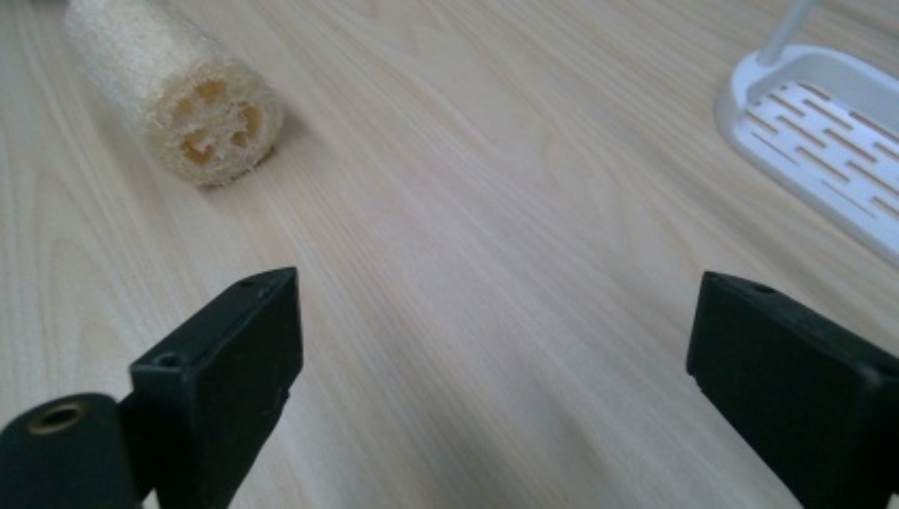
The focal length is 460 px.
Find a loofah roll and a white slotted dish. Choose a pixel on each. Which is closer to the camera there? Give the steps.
Loofah roll: at (198, 107), depth ≈ 15.6 cm
White slotted dish: at (806, 109), depth ≈ 19.8 cm
Compare the depths: 15.6 < 19.8
Closer to the camera: loofah roll
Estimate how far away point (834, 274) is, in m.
0.16
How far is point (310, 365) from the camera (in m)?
0.14
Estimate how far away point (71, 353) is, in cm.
15.0
